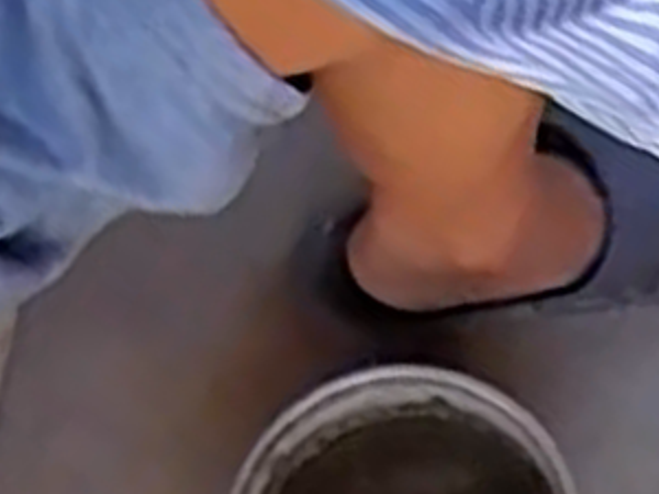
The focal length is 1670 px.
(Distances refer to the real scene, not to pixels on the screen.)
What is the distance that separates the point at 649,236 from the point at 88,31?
413 mm

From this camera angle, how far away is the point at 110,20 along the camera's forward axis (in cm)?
47.6

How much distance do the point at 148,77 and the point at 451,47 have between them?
0.151 m

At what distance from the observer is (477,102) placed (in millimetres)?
612

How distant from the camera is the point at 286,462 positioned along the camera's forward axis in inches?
31.72

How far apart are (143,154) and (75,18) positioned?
66 mm

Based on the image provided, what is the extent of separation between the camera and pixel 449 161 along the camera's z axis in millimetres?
626

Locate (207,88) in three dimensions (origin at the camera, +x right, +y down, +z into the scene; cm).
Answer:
(-3.5, -4.7, 50.7)

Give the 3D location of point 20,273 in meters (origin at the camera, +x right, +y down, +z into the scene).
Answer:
(-0.102, 0.009, 0.576)

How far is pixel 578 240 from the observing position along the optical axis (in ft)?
2.637

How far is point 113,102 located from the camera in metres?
0.506

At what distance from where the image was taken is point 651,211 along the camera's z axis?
818mm

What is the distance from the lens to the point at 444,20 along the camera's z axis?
372 mm

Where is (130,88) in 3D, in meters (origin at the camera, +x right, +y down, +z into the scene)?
(-0.057, -0.046, 0.503)

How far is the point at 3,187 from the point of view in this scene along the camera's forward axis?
20.28 inches

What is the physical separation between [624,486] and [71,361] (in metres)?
0.294
